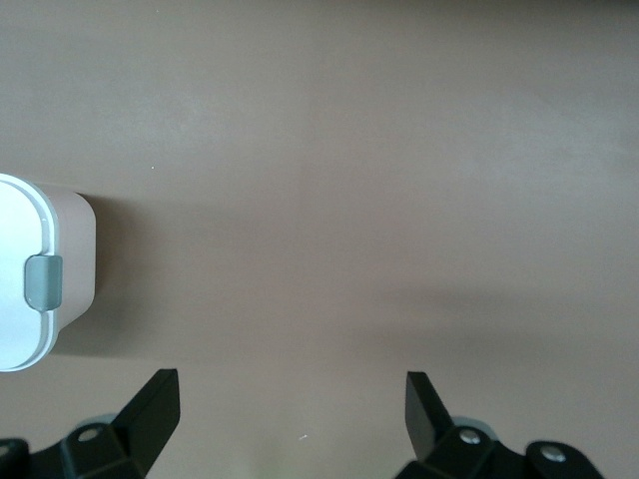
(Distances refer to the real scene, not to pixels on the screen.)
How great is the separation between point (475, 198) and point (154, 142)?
19.41 inches

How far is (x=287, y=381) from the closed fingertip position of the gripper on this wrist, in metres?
0.497

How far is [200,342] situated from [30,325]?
239mm

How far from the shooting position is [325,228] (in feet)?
1.951

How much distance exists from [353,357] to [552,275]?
0.344 meters

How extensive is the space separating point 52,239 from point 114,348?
25.2cm

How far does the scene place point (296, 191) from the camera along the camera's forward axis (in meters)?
0.586

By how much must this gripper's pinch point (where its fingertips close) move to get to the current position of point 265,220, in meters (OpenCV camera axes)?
(-0.076, -0.092, 0.427)

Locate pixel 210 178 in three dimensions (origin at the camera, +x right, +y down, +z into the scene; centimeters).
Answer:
(-16.8, -9.5, 58.1)

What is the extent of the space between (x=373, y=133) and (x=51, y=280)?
0.456 meters

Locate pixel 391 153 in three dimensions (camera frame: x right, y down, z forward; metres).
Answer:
(0.105, -0.132, 0.581)

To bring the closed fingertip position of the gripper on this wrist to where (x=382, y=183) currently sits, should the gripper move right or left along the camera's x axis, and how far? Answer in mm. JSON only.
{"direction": "right", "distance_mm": 103}

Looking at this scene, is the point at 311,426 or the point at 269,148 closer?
the point at 269,148

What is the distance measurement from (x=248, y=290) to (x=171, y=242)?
139 millimetres

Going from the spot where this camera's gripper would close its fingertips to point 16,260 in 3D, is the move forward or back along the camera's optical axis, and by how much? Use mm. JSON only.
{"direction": "forward", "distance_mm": 257}

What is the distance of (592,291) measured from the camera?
617 mm

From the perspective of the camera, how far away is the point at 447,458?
9.8cm

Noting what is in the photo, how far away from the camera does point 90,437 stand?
0.105 metres

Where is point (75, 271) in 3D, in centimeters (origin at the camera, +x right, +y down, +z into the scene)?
(-32.7, 4.1, 50.8)

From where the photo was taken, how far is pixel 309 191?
58.6 centimetres

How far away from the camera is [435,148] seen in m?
0.581

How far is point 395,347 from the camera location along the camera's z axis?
624mm

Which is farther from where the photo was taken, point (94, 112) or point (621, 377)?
point (621, 377)

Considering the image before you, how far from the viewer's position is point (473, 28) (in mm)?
557

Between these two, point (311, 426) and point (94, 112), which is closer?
point (94, 112)
